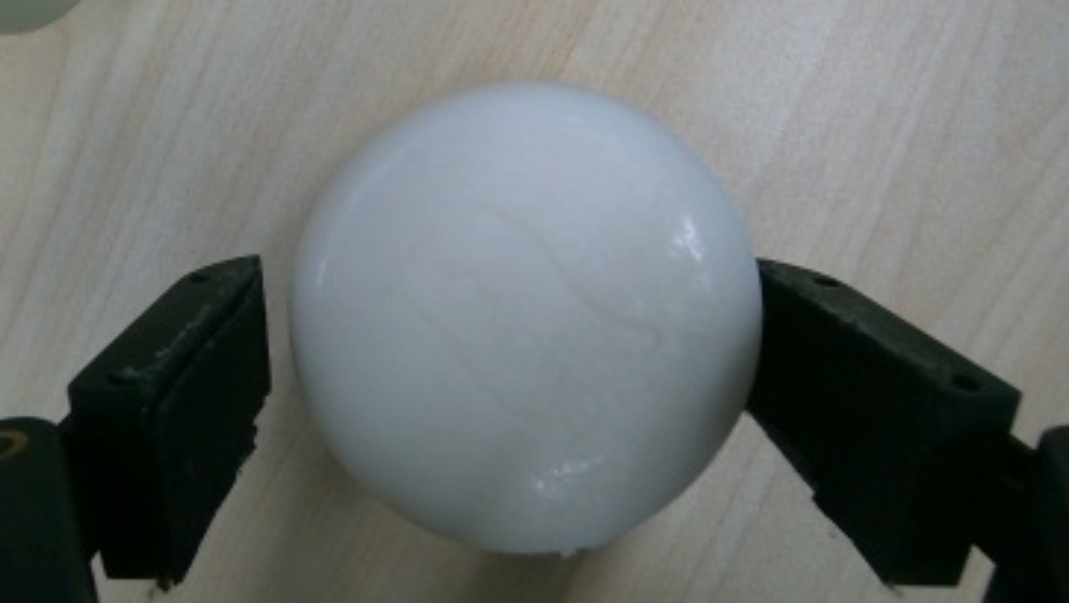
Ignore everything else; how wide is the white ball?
The width across the white ball works out to 58mm.

